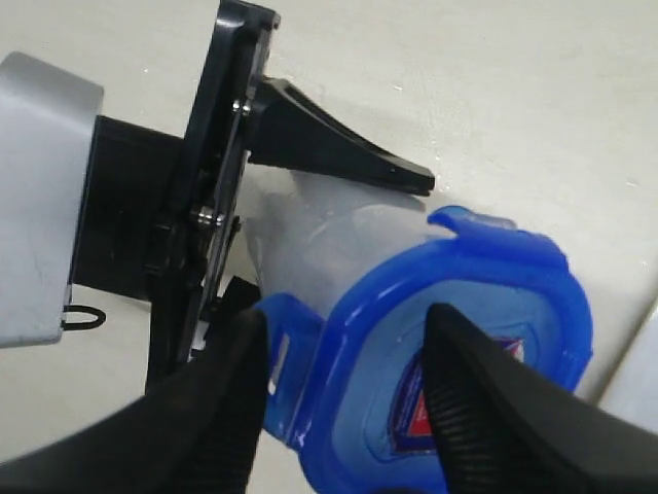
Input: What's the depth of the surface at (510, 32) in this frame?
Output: approximately 27.2 cm
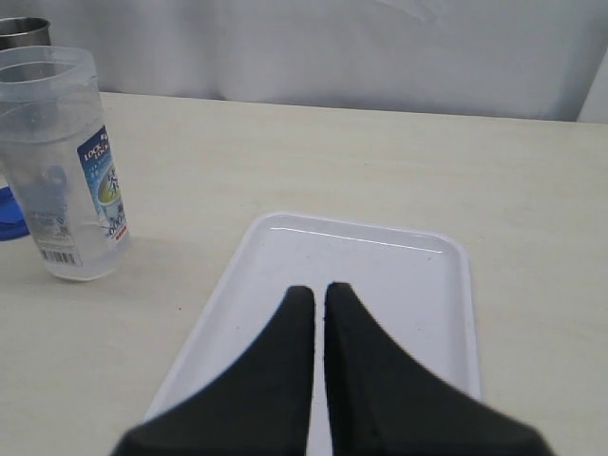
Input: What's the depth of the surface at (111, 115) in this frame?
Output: approximately 68.7 cm
